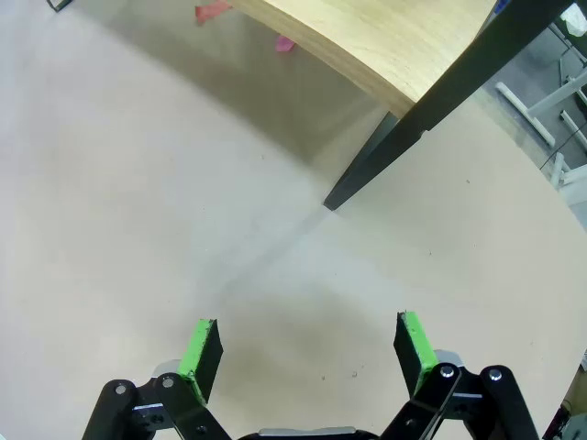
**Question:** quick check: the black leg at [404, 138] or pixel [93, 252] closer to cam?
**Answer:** That would be the black leg at [404, 138].

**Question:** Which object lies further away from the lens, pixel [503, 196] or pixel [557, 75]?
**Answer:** I think pixel [557, 75].

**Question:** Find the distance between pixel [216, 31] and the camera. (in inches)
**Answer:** Depth: 11.1 inches.

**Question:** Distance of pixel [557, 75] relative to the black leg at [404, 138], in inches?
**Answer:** I'd say 90.9 inches.

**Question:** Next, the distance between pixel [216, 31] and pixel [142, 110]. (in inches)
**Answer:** Estimated: 4.3 inches.

